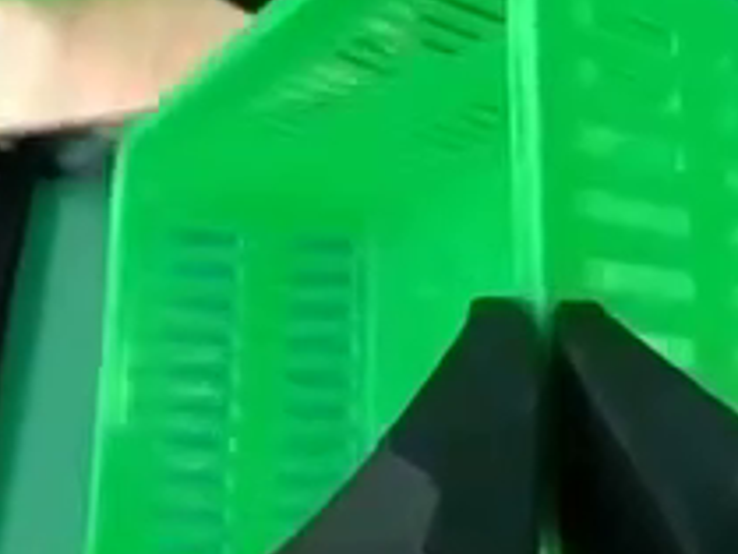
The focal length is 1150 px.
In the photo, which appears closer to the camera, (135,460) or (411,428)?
(411,428)

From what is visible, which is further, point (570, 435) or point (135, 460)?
point (135, 460)

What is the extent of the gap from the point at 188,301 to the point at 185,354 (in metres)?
0.011

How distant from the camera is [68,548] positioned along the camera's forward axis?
0.396 meters

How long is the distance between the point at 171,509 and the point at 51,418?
204mm

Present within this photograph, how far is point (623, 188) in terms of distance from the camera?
122mm

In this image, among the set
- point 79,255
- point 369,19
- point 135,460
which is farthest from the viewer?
point 79,255

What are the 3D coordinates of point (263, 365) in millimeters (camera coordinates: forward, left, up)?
(239, 21, -18)

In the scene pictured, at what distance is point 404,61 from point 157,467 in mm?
94

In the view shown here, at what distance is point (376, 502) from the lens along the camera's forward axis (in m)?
0.069

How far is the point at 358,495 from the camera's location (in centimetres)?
7.1

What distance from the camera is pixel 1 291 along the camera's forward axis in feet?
1.441

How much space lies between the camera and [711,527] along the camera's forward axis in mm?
65

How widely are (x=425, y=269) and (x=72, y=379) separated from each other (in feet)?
0.723

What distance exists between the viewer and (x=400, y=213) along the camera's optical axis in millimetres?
237

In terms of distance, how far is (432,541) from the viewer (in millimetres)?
64

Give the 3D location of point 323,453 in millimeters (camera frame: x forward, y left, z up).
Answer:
(240, 9, -36)

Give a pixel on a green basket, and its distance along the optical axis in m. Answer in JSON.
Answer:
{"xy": [478, 192], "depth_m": 0.214}
